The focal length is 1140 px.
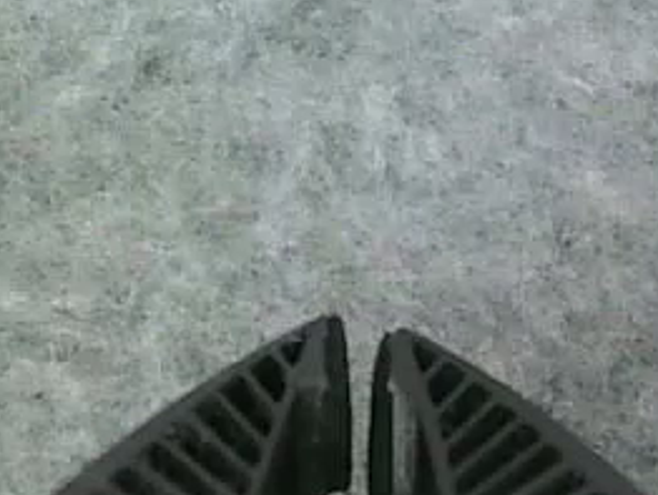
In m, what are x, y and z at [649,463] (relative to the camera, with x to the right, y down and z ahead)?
(0.049, 0.033, 0.176)

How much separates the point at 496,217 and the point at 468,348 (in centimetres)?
2.3

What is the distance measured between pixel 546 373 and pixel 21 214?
8.6 centimetres

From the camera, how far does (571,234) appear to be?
0.188 m

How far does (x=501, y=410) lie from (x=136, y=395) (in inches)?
2.93

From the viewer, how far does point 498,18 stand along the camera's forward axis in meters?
0.201

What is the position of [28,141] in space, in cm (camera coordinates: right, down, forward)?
(-4.8, -1.7, 18.6)

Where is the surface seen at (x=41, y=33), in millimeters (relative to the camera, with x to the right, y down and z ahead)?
(-48, -36, 193)

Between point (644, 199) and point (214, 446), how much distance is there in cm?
10.5

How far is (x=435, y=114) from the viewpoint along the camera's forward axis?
193 millimetres

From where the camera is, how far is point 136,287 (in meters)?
0.180

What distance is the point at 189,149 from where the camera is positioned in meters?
0.188

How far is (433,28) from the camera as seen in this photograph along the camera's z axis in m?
0.199

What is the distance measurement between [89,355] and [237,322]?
2.2cm

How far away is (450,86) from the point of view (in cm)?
19.5

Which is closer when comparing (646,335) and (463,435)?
(463,435)

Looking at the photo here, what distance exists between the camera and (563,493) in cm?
10.6

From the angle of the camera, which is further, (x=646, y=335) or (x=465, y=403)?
(x=646, y=335)

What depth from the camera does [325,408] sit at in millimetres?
121
